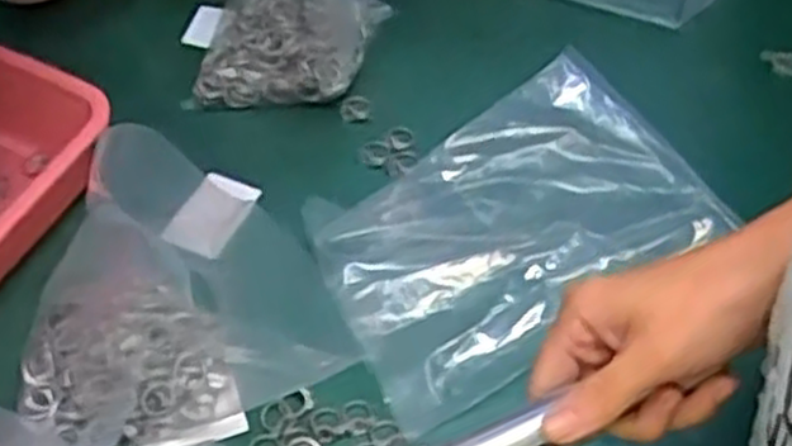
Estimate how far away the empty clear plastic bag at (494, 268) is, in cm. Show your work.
Edge pixels: (350, 330), (669, 142)
Real span ≈ 27.5 cm
Span in pixels = √((669 - 350)² + (330 - 142)²) = 370 px
Focal length ≈ 980 px
Distance = focal length · real span / span in pixels = 980 · 27.5 / 370 = 72.8 cm
